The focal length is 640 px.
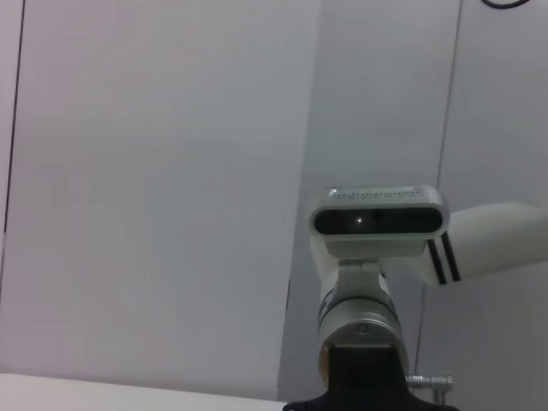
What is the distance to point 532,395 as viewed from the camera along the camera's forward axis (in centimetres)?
140.4

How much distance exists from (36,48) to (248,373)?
0.493 metres

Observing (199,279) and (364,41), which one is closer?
(199,279)

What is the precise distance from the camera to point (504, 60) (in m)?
1.406

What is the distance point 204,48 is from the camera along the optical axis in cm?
82.5

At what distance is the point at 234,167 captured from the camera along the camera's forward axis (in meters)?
0.820

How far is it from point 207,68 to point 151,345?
0.363 m

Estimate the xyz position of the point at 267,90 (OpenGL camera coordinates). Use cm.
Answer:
(-0.8, 14.7, -82.4)

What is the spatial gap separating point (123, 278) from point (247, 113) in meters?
0.265

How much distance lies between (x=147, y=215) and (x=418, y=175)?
74.5 centimetres

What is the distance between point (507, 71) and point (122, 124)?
3.047 feet

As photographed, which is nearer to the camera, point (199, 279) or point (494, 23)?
point (199, 279)

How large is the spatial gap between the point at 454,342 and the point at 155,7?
3.151ft

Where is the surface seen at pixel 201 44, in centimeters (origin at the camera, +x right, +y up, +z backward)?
(-9.3, 20.6, -82.5)

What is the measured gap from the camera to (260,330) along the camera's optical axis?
2.676 ft

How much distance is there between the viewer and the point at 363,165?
4.544ft

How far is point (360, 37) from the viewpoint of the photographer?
1.397 metres

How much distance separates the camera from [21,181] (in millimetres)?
810

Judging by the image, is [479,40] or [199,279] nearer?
[199,279]

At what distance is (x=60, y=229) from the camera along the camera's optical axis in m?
0.813

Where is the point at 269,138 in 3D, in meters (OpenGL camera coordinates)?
(-0.005, 0.086, -0.822)
